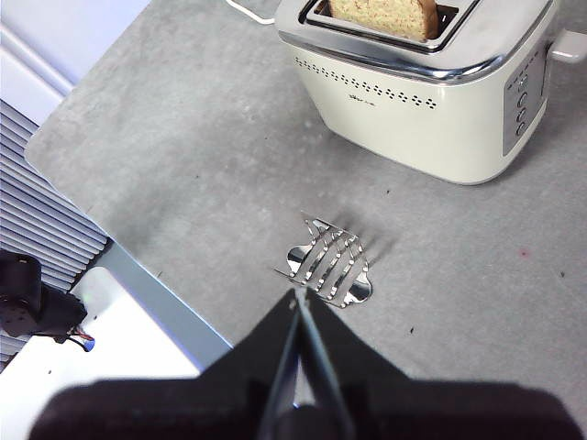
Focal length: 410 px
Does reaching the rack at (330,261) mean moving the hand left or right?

right

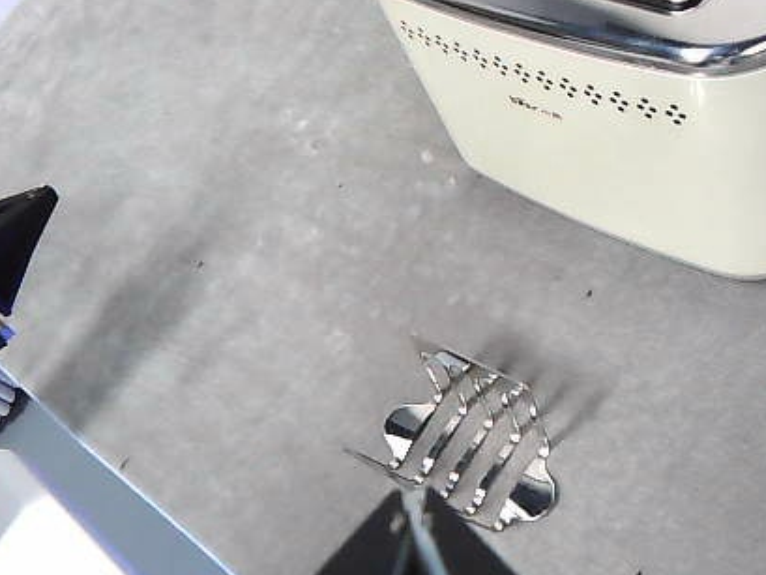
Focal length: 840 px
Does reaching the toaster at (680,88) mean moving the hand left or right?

right

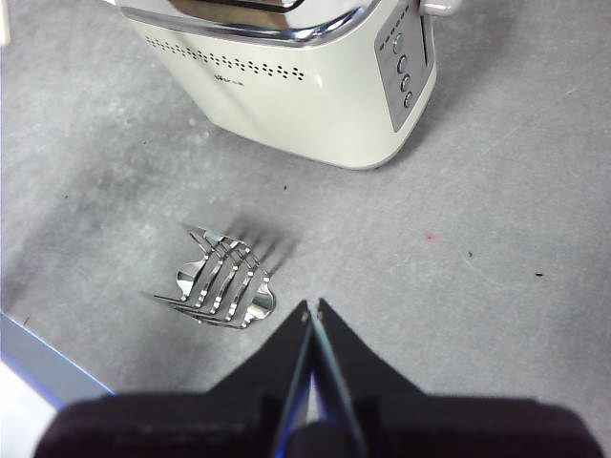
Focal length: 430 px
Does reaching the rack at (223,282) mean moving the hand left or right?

left

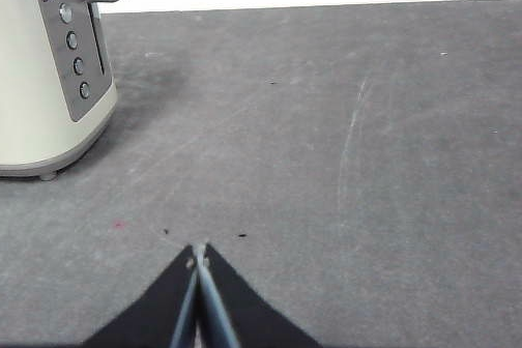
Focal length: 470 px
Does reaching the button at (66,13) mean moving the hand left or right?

left

